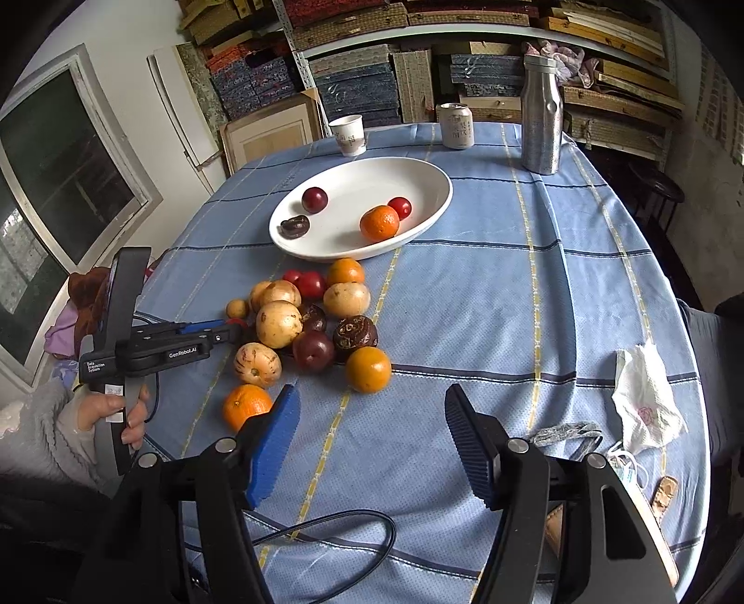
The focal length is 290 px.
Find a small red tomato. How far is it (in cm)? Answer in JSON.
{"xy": [311, 286], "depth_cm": 29.4}
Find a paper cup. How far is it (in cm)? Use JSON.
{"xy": [347, 128], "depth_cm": 49.3}
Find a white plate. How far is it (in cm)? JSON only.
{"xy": [360, 185], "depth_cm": 43.3}
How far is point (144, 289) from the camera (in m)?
0.442
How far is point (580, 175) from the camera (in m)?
0.349
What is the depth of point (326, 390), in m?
0.247
